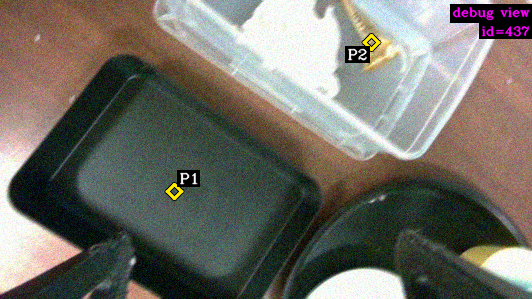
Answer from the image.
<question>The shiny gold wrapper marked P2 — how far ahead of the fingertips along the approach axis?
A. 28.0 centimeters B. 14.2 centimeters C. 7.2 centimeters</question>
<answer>A</answer>
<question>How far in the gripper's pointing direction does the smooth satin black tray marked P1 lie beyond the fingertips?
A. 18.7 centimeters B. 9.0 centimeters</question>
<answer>A</answer>
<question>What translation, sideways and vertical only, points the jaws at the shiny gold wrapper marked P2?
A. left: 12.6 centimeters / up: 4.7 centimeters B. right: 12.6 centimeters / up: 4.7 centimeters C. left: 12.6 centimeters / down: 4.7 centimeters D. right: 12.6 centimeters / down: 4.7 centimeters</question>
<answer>B</answer>
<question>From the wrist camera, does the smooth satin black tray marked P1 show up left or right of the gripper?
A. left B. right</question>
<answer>A</answer>
